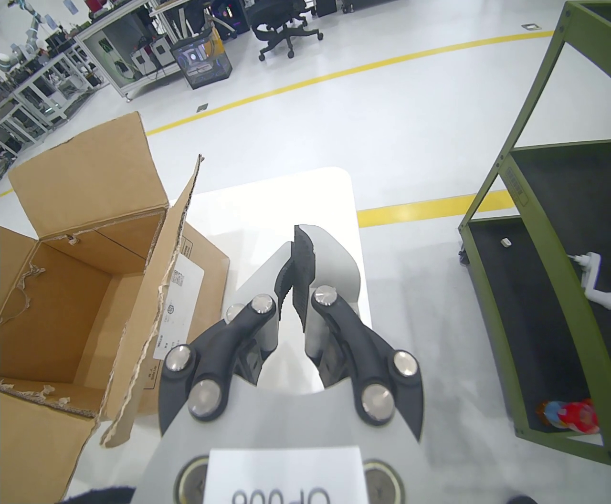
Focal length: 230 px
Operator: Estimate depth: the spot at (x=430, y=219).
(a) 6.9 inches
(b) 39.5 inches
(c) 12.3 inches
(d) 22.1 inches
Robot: b
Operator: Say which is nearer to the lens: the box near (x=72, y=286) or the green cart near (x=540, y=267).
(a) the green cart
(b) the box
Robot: b
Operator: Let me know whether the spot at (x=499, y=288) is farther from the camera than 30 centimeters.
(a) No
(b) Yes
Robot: b
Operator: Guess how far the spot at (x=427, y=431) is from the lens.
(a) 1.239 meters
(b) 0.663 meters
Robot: b
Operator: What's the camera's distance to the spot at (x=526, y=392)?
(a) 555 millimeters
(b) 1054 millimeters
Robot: a
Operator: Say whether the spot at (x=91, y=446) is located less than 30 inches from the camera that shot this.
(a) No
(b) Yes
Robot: b
